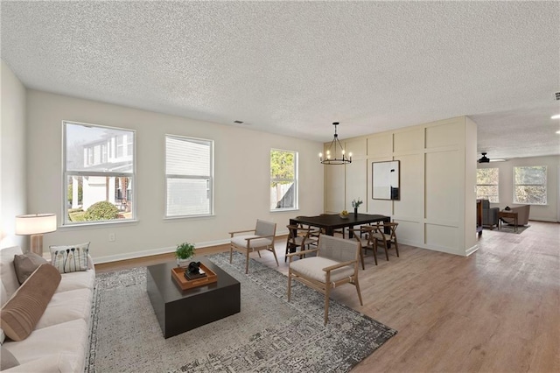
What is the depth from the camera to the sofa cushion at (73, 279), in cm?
238.1
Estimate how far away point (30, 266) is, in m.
2.104
